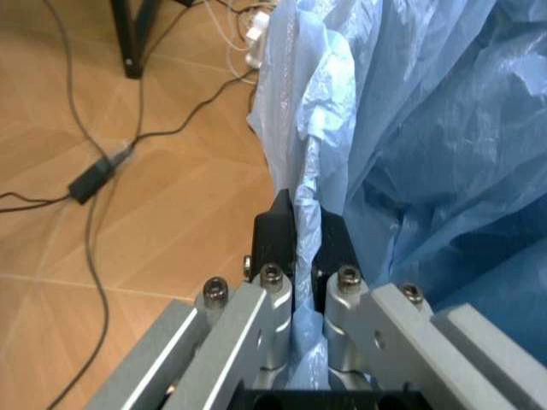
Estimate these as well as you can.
[request] Where along the depth axis is pixel (509, 171), counting from the camera? Answer in cm.
[reply] 16.2 centimetres.
[request] For this image, determine the depth of pixel (292, 125). Answer in cm.
[reply] 11.4 centimetres.
[request] Pixel (405, 164) vs pixel (299, 272): is the first one nearer the camera?
[reply] Nope.
